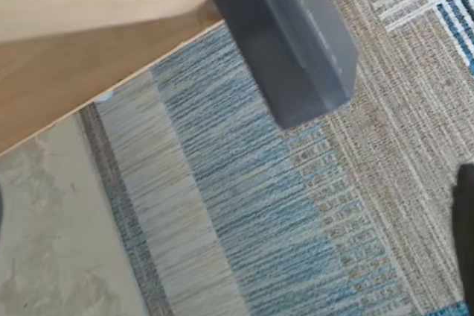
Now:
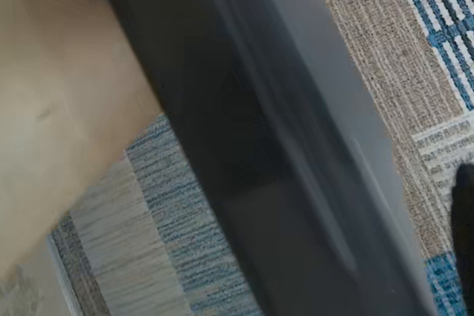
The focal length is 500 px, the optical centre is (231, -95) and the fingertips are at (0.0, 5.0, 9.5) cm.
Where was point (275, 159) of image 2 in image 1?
[270, 22]
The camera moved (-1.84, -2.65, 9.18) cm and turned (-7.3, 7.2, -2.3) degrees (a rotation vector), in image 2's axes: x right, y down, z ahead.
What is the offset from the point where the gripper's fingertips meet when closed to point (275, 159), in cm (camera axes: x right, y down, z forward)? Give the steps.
In image 1: (270, 22)
Lens distortion: small
With the camera's turn undone = (270, 22) rotated by (7.3, -7.2, 2.3) degrees = (203, -44)
Disparity in y = -44 - 159 = -203 px
Pixels from centre = -44 - (-95) = 51 px
Depth = (focal length * move down - pixels from centre * move ahead) / disparity = (500 * (-2.65) - 51 * 9.18) / (-203) = (-1325 - 468.18) / (-203) = -1793.18 / (-203) = 8.8 cm
Right of the camera: about 0.8 cm
Down from the camera: about 4.2 cm
Offset = (right, down, depth) - fingertips = (0.8, 4.2, 8.8) - (0.0, 5.0, 9.5) = (0.8, -0.8, -0.7) cm
Between the fingers? maybe
